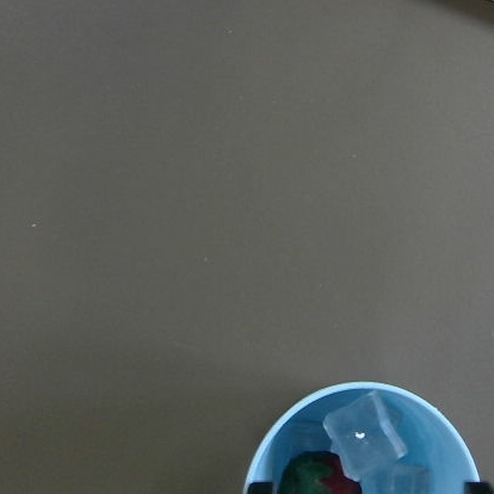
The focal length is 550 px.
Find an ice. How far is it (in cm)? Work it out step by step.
Position in the image: (369, 443)
Endpoints: (333, 451), (392, 422)
Span in pixels = sqrt((392 - 333)**2 + (451 - 422)**2) = 66 px
Physical span ~ 2.6 cm
Distance from the camera = focal length * physical span / span in pixels = 550 * 2.6 / 66 = 21.7 cm
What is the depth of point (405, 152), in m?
0.29
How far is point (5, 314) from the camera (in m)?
0.26
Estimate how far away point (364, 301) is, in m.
0.27
